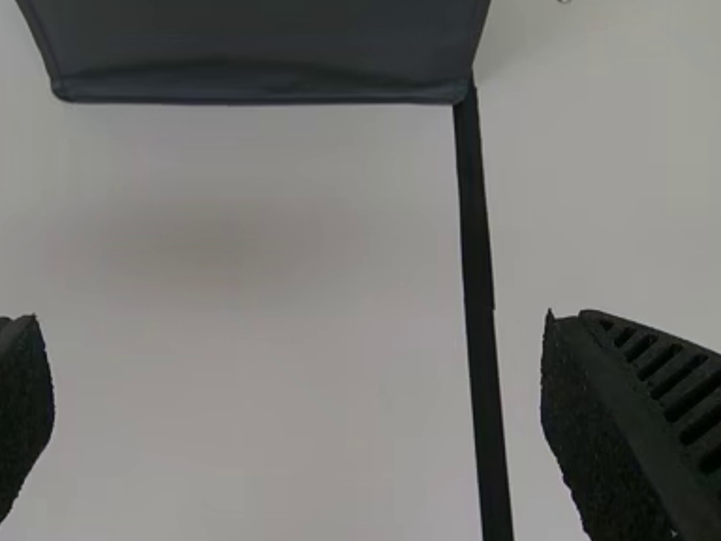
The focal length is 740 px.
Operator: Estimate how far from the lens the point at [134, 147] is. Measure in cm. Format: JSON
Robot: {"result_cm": 51.0}
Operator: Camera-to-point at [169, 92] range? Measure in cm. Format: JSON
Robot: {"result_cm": 51.5}
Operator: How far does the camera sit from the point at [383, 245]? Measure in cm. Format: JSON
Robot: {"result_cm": 48.8}
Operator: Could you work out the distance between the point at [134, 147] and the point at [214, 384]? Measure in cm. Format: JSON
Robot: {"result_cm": 18.2}
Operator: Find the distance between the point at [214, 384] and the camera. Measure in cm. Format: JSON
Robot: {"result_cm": 44.0}
